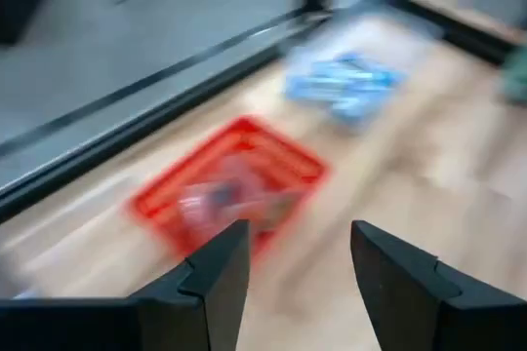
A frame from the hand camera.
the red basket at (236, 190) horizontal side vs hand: Left.
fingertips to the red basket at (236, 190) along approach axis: 182 mm.
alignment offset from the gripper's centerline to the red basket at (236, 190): Left 45 mm, down 58 mm.
